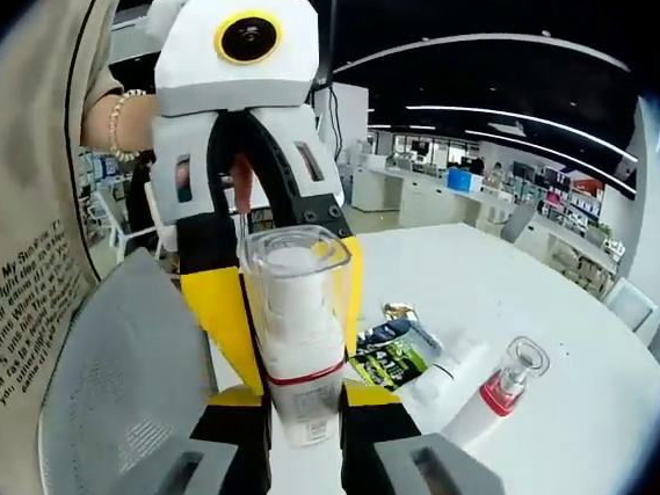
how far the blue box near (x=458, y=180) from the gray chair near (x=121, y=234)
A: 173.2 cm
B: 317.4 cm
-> B
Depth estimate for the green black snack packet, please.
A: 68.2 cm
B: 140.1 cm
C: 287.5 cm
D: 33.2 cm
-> D
